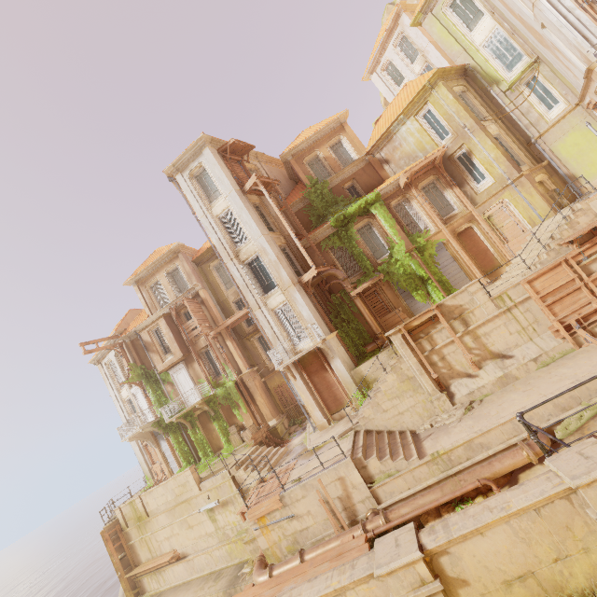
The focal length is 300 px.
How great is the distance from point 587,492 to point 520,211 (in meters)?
19.6

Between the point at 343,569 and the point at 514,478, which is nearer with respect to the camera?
the point at 343,569

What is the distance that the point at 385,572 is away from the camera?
3459mm

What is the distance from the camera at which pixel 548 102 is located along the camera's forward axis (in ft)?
59.8

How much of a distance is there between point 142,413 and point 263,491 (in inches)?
676

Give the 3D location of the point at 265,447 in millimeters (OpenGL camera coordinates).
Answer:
(-2146, -9642, -19344)

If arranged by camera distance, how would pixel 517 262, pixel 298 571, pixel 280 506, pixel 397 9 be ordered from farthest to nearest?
1. pixel 397 9
2. pixel 517 262
3. pixel 280 506
4. pixel 298 571

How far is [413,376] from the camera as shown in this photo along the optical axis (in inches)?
571

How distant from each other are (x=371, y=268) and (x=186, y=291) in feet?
49.5

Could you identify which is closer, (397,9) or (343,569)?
(343,569)

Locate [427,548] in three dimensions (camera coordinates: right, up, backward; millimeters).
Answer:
(1495, -2888, -3455)

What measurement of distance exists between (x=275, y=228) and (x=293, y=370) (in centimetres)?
1025

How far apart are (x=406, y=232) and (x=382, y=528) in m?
16.4

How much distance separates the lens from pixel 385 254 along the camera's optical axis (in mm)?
20734

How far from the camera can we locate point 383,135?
22.0 m

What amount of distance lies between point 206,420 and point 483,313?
69.5 feet

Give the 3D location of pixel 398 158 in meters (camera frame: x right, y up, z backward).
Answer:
(7.41, 10.37, -22.05)

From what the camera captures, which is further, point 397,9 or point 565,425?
point 397,9

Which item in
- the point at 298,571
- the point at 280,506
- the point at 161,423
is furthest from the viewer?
the point at 161,423

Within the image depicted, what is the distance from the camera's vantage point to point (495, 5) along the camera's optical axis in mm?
17875

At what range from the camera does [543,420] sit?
1063 centimetres

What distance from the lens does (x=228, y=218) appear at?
20.7 meters

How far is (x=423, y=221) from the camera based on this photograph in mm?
20359
